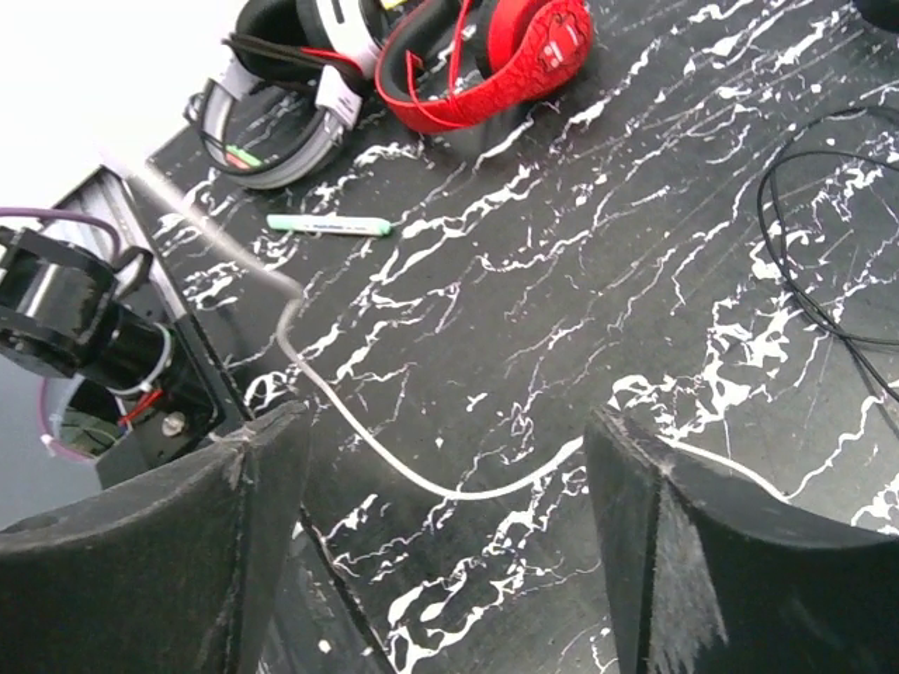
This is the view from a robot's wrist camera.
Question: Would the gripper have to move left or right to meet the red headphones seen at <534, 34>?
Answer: Right, that's it.

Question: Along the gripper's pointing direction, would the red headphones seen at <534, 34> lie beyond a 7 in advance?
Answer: Yes.

